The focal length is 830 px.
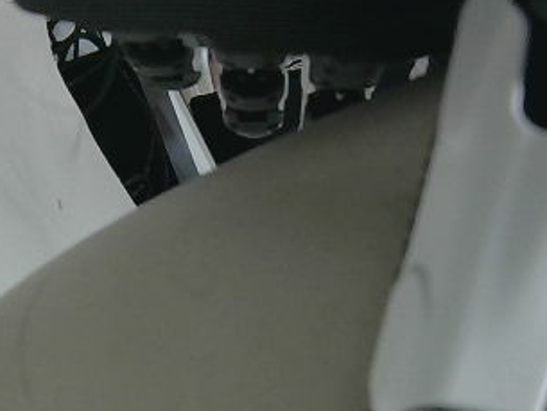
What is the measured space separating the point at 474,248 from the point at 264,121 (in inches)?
4.04

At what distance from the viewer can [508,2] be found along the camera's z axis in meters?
0.075

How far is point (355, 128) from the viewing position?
118mm

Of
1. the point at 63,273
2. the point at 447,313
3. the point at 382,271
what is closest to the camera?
the point at 447,313

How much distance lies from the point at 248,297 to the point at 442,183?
40mm

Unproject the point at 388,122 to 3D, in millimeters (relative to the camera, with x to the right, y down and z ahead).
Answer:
(16, -11, 116)

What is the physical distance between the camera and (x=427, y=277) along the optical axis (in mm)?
82

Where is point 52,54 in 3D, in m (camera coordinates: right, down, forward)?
(-0.152, -0.104, 0.576)

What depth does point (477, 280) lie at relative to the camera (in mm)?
78

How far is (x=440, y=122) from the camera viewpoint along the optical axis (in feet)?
0.271

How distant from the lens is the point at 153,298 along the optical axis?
119 mm

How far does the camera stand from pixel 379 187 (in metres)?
0.111

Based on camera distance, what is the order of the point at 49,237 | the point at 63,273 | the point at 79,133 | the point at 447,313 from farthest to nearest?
the point at 79,133, the point at 49,237, the point at 63,273, the point at 447,313

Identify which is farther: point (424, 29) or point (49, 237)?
point (49, 237)

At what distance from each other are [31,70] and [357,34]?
18.67 inches

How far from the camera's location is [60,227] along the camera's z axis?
520mm

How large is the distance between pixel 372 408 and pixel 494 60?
39 mm

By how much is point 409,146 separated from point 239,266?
0.093 ft

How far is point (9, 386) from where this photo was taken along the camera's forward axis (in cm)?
13.0

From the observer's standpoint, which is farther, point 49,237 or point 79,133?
point 79,133

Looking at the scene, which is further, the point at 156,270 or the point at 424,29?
the point at 156,270

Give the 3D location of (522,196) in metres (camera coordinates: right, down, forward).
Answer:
(0.023, -0.001, 0.076)
